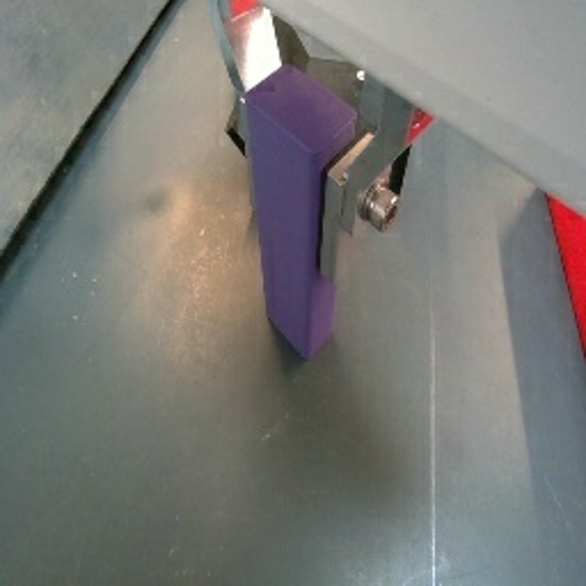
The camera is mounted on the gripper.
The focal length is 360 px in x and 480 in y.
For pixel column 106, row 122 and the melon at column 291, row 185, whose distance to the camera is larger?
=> Not found.
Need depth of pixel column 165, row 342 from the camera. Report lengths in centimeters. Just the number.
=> 19.1
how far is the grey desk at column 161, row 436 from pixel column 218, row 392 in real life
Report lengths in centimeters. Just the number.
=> 3.0
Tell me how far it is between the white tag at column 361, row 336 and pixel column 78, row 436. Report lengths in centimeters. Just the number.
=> Can't see any white tag.
